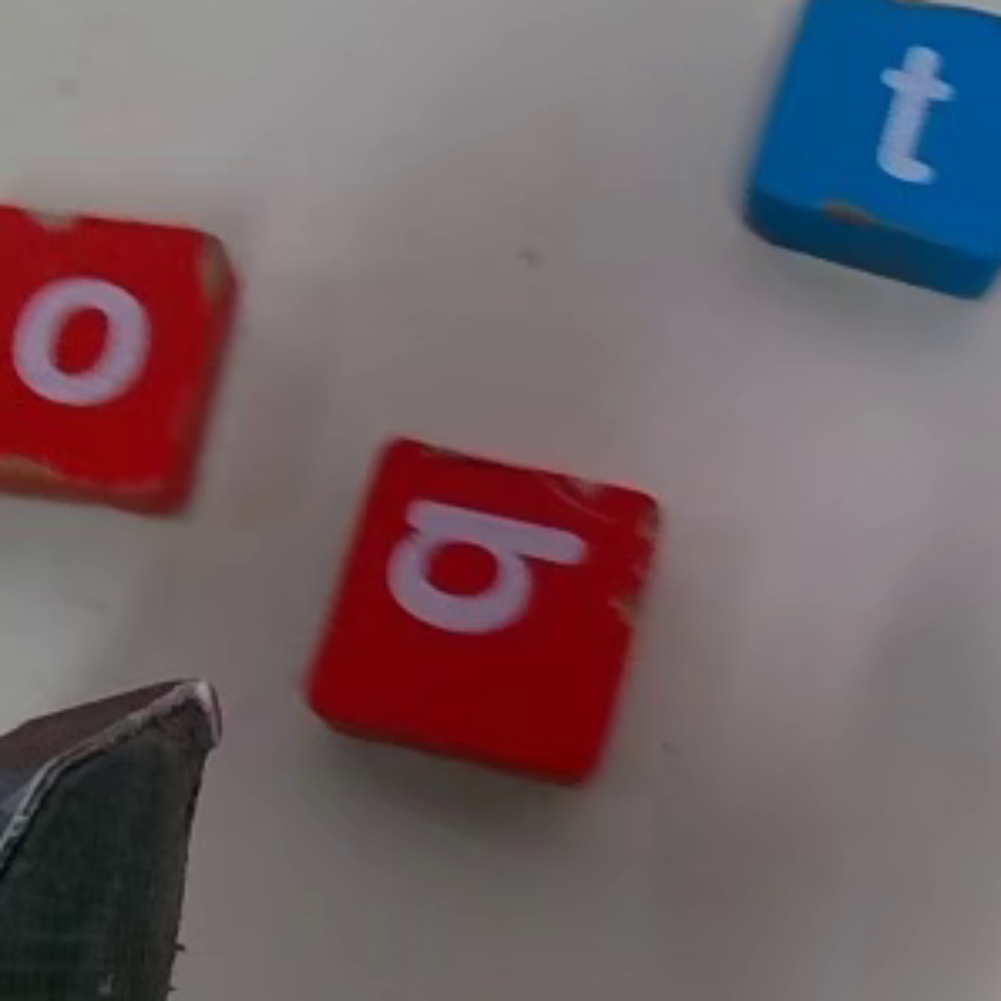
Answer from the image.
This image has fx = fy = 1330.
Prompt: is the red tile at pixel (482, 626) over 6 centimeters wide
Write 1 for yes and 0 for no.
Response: 0

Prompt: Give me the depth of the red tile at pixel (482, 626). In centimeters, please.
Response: 13.6 centimeters or so.

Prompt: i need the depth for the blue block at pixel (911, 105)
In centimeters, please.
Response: Roughly 15.2 centimeters from the viewpoint.

